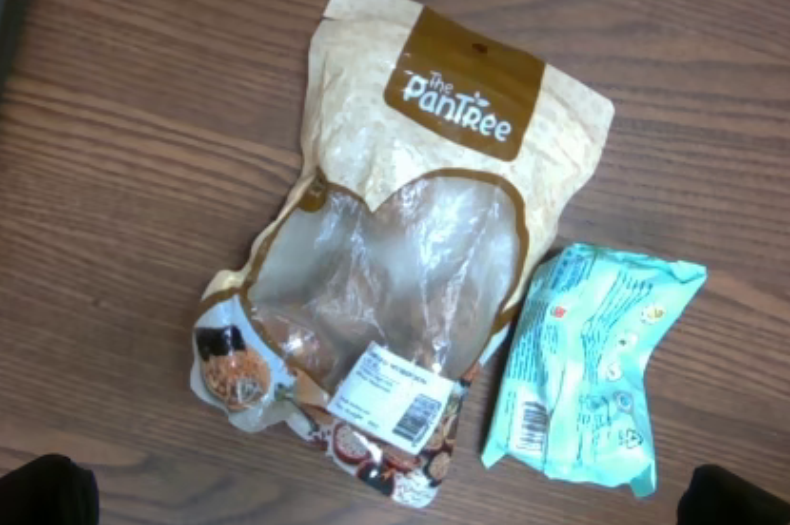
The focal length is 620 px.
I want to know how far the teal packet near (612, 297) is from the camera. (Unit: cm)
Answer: 28.7
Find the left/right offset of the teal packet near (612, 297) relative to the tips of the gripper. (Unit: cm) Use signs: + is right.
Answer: 10.7
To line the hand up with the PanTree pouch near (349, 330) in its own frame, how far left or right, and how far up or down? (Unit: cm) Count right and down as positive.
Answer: -1.4, 7.3
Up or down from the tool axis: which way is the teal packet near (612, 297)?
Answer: down
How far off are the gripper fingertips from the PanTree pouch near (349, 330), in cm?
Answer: 18.3
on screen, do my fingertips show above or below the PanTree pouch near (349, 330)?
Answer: below
